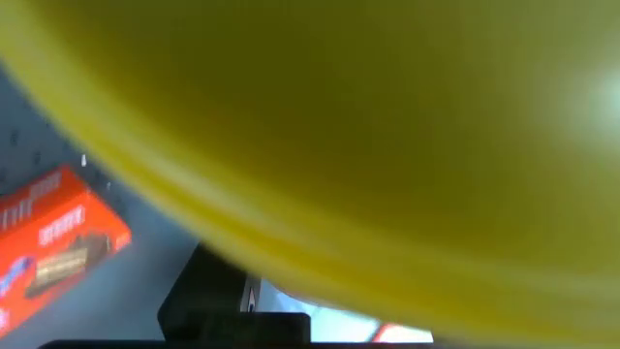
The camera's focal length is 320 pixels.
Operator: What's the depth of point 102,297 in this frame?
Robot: 30.4 cm.
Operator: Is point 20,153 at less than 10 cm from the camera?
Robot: No.
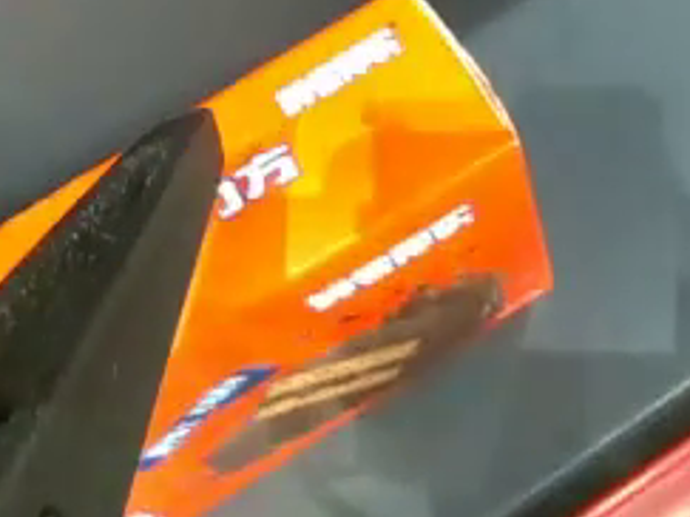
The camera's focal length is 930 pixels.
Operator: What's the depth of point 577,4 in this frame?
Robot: 27.2 cm.
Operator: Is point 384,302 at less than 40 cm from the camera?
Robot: Yes.
